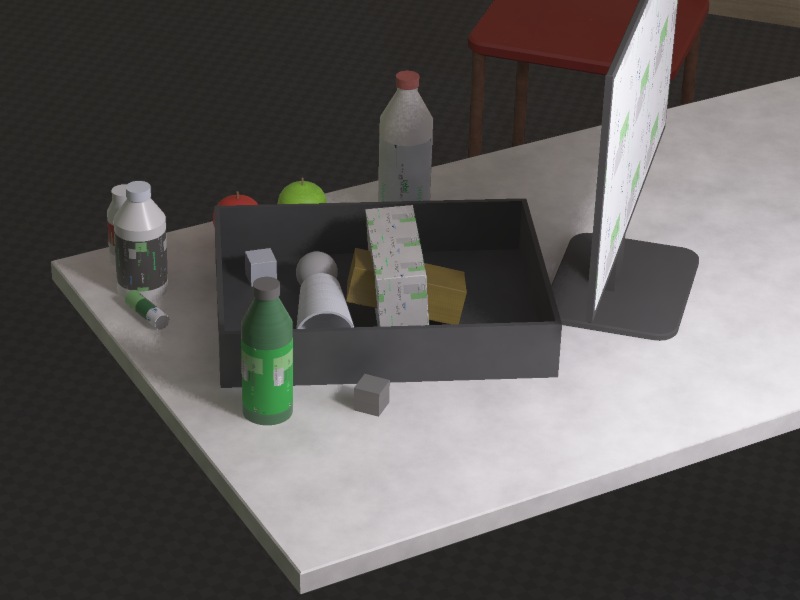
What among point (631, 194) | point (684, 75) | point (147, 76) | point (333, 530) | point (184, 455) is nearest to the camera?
point (333, 530)

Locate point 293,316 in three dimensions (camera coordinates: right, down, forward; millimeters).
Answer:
(-131, 20, 2674)

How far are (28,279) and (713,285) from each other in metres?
2.109

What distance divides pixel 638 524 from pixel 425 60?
6.244 feet

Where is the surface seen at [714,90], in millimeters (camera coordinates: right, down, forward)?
(773, -515, 5342)

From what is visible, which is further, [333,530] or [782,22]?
[782,22]

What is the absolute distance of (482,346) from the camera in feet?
8.354

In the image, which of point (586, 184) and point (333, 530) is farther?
point (586, 184)

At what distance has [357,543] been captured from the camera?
230.4 centimetres

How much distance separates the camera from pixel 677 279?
275.7cm

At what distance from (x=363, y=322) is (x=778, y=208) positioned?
2.093 ft

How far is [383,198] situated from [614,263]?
13.33 inches

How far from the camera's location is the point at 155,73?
534.7cm

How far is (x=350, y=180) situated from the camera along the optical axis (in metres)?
4.911

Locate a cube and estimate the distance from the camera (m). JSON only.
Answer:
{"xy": [260, 264], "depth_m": 2.717}

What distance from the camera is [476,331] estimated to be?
2.534 m

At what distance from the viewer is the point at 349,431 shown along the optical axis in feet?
8.125

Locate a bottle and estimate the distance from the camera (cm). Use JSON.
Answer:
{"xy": [405, 144], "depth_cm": 280.2}

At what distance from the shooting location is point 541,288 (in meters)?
2.645
